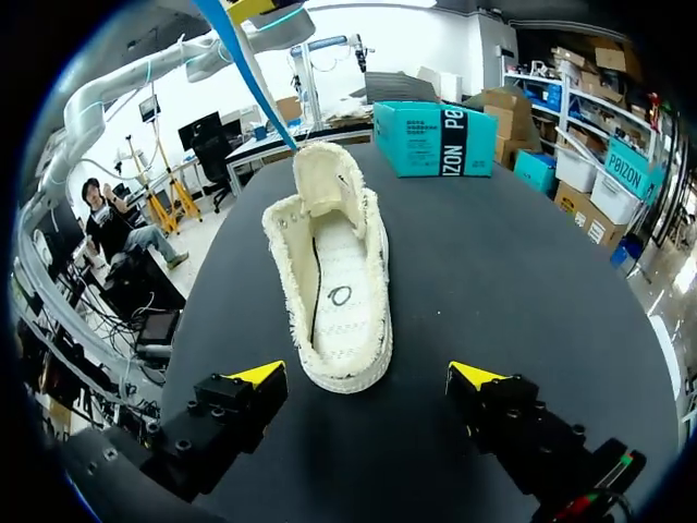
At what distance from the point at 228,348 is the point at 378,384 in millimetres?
157

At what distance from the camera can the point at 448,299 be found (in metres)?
0.221

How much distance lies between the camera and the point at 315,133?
3.773 feet

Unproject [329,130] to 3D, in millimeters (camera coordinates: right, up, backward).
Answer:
(-203, 880, -1156)

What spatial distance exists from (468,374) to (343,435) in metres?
0.116

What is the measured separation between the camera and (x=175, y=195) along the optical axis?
7.819ft

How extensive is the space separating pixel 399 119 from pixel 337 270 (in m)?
0.316

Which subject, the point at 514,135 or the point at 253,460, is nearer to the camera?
the point at 253,460

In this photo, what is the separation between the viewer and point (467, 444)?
12.6 cm

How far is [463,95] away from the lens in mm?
2302

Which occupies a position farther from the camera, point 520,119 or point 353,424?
point 520,119

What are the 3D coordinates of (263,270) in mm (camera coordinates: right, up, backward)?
(-130, 9, -276)

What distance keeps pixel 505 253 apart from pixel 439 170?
25.3cm

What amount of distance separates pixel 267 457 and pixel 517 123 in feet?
7.736

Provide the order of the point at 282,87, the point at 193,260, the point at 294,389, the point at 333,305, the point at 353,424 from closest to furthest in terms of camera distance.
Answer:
1. the point at 353,424
2. the point at 294,389
3. the point at 333,305
4. the point at 193,260
5. the point at 282,87

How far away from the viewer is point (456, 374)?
90 millimetres

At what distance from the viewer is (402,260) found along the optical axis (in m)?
0.265

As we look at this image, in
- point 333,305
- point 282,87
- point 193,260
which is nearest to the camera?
point 333,305

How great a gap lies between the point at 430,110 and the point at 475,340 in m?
0.394

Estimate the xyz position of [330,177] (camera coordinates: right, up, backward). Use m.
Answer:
(-0.031, 0.093, -0.197)

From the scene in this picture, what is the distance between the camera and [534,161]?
3.679 ft

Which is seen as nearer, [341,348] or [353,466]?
[353,466]

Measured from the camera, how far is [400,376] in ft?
0.570
